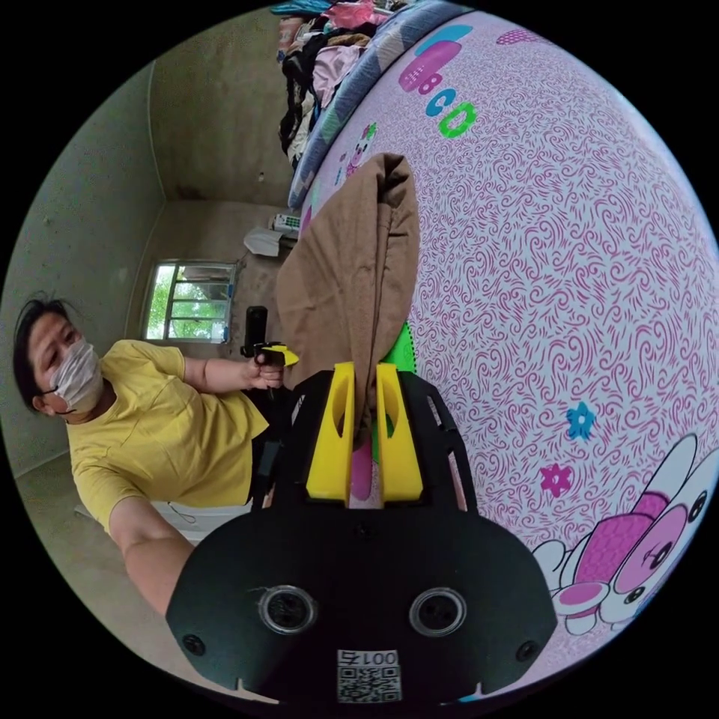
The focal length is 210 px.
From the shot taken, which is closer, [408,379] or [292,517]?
[292,517]

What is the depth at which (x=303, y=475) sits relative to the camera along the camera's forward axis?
2.47 inches

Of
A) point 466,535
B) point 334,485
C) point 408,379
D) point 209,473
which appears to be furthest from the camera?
point 209,473

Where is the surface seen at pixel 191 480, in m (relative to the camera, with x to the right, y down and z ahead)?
(-0.363, 0.242, 0.322)

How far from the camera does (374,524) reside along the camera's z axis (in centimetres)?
4.5

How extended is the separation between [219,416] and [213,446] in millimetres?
77

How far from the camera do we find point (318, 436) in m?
0.08

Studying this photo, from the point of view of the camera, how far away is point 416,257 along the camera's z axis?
0.12 m

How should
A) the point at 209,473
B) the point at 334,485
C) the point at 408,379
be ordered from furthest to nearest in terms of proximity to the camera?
the point at 209,473 > the point at 408,379 > the point at 334,485

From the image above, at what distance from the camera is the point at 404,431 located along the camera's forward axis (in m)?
0.08

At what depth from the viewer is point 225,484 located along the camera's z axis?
15.37 inches

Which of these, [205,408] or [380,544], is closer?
[380,544]

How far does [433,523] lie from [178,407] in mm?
499

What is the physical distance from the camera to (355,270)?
0.14 metres

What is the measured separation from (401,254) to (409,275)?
1.8cm

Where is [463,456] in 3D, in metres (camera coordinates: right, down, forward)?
(0.037, 0.033, 0.067)

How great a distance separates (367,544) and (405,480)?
0.03 metres

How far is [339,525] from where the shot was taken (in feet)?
0.15

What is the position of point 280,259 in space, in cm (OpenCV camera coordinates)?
(-87.8, -117.0, 202.4)

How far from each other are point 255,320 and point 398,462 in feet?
1.32

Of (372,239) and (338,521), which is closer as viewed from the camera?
(338,521)

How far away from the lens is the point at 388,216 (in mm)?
130

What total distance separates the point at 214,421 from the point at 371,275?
0.49 m
